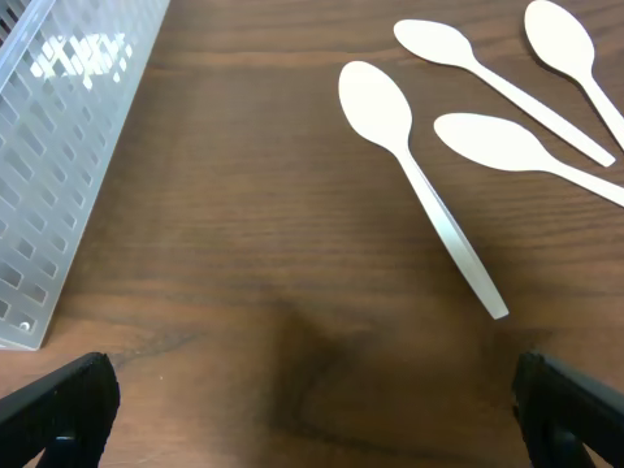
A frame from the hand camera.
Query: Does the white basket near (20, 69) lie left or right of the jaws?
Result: left
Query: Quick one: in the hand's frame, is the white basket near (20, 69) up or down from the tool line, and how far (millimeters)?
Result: 60 up
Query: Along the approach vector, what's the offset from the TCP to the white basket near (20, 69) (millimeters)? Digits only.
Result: 116
